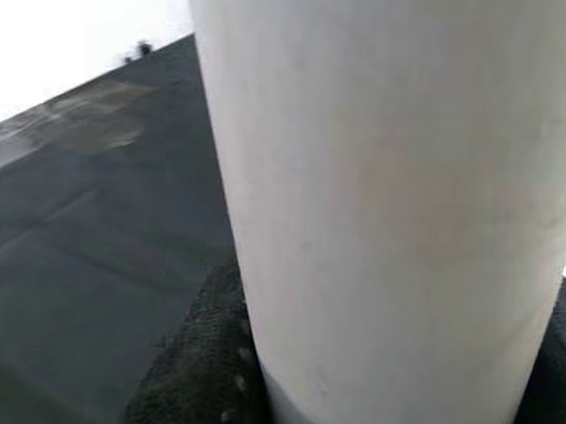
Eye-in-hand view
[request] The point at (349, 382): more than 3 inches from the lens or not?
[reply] no
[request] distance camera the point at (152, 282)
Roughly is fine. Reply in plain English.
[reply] Measured from the camera, the point at (152, 282) is 25 centimetres away.
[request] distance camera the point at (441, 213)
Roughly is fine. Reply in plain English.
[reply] In camera coordinates, the point at (441, 213) has a depth of 5 centimetres.
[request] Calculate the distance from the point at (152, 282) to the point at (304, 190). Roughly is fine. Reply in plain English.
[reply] Measured point to point, the point at (152, 282) and the point at (304, 190) are 21 centimetres apart.
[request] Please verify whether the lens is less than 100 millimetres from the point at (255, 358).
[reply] yes
